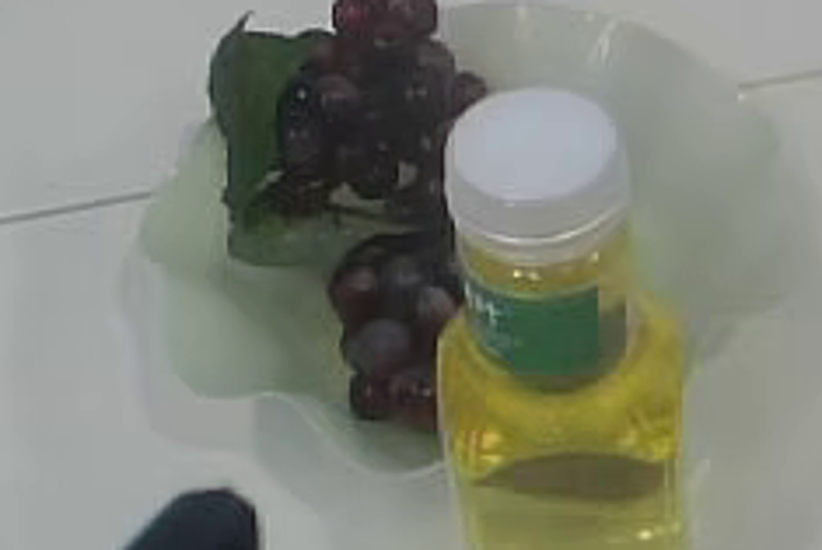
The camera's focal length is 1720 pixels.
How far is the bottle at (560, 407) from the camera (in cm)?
41.2
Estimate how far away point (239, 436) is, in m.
0.579
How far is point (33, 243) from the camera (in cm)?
65.2
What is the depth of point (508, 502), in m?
0.420
